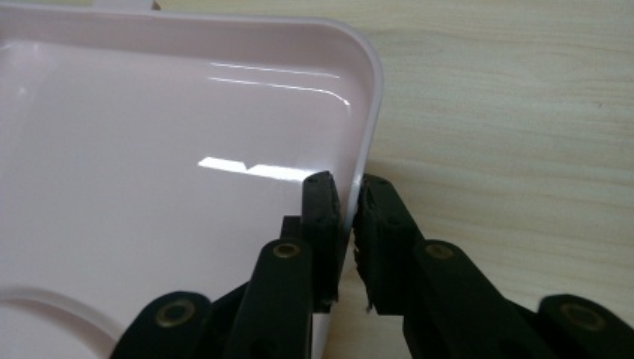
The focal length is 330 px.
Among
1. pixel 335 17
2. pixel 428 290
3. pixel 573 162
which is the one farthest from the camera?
pixel 335 17

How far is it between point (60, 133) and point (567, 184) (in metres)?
0.28

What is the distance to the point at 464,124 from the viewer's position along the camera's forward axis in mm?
177

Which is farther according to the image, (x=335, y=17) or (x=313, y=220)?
(x=335, y=17)

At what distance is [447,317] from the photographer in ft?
0.18

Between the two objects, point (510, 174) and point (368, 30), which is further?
point (368, 30)

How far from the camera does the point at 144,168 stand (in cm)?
18.0

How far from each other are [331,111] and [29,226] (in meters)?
0.19

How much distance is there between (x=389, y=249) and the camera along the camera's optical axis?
0.08 meters

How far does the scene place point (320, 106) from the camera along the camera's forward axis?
15.7 cm

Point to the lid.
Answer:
(151, 210)

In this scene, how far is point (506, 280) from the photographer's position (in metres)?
0.17

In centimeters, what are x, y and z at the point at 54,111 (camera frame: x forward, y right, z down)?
(19.5, -15.8, -4.2)

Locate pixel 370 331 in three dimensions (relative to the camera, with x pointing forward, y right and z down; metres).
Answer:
(0.185, 0.031, 0.086)

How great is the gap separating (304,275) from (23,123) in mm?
229

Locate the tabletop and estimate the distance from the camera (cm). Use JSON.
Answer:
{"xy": [510, 112], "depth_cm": 17.1}

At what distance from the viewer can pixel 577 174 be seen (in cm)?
16.1

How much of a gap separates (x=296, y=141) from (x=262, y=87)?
0.110ft

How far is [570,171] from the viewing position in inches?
6.38
